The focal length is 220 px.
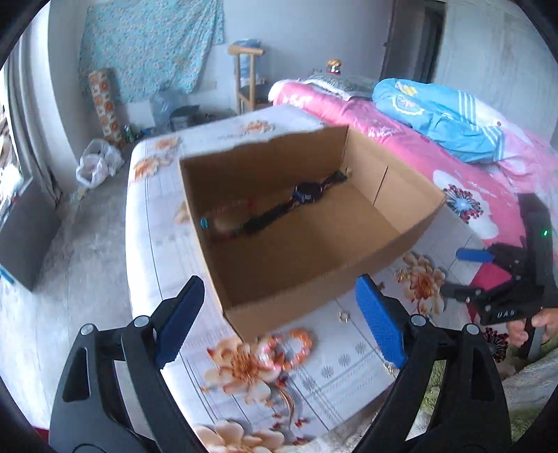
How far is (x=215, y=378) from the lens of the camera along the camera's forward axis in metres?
0.176

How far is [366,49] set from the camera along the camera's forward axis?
1957 mm

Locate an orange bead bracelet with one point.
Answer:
[289, 343]

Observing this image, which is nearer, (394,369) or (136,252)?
(394,369)

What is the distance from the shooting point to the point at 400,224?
31.0cm

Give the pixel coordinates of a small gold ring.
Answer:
(344, 316)

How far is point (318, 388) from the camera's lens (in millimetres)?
176

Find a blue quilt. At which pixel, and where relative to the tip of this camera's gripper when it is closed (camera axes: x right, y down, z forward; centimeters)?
(446, 118), offset (58.2, -39.4, 38.3)

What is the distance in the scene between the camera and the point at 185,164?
25.4 centimetres

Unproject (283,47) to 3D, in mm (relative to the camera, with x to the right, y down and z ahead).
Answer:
(25, -1789, 1655)

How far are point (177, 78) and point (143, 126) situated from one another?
0.558 m

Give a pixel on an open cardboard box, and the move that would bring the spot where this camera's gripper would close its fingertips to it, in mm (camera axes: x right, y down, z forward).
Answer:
(272, 307), offset (-6, 31, 26)

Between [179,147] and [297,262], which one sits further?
[179,147]

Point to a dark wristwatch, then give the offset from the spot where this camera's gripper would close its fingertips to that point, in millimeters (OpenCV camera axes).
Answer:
(307, 193), offset (45, -81, 224)

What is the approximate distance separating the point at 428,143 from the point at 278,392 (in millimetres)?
756

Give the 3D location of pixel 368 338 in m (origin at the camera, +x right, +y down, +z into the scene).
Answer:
(0.105, 0.140, 0.214)

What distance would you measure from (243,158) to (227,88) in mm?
1989

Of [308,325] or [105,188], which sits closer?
[308,325]

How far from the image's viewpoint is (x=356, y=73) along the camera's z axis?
7.275ft

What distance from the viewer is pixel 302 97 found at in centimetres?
73.2

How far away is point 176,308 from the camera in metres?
0.079

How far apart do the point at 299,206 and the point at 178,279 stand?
221mm

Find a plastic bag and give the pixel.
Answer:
(94, 164)
